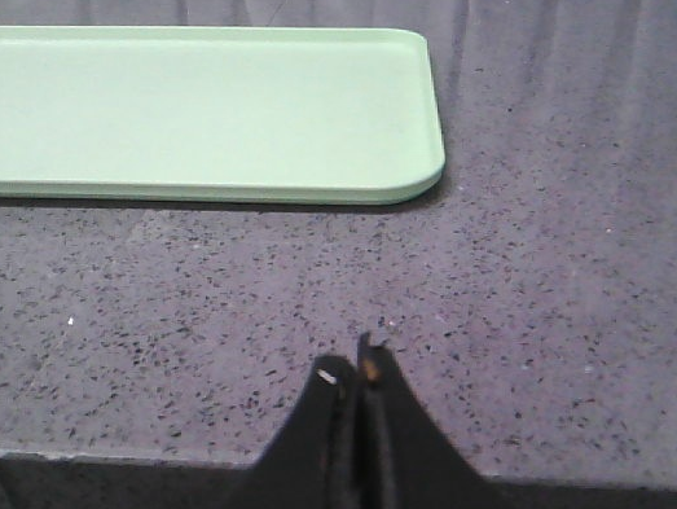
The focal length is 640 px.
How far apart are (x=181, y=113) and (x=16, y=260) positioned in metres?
0.16

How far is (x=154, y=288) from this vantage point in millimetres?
248

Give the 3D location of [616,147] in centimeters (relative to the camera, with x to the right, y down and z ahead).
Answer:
(15.1, -5.9, 34.6)

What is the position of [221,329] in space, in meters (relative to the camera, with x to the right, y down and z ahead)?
(-0.041, 0.026, 0.227)

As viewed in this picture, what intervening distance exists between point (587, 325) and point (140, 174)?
221 millimetres

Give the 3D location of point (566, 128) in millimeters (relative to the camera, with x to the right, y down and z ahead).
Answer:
(133, -73, 369)

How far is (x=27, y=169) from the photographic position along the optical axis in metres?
0.33

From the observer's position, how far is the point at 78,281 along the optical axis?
0.25m

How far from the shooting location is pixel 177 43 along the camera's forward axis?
1.668 ft

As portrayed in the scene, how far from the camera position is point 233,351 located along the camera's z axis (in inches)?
8.59

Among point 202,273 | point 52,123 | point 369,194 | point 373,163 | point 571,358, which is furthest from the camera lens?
point 52,123

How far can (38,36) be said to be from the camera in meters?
0.52

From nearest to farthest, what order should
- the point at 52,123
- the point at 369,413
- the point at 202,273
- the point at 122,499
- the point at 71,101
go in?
the point at 369,413 → the point at 122,499 → the point at 202,273 → the point at 52,123 → the point at 71,101

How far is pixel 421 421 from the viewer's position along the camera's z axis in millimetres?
88

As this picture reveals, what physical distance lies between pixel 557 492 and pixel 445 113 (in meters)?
0.26

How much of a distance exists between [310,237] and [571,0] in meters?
0.50

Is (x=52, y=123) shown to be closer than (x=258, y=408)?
No

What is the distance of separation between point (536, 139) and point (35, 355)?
0.896 ft

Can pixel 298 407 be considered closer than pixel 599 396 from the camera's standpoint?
Yes

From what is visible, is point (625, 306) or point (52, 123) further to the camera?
point (52, 123)

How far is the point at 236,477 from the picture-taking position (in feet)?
0.59

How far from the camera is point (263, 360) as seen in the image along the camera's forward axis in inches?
8.41

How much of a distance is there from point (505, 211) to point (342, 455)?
0.23 metres
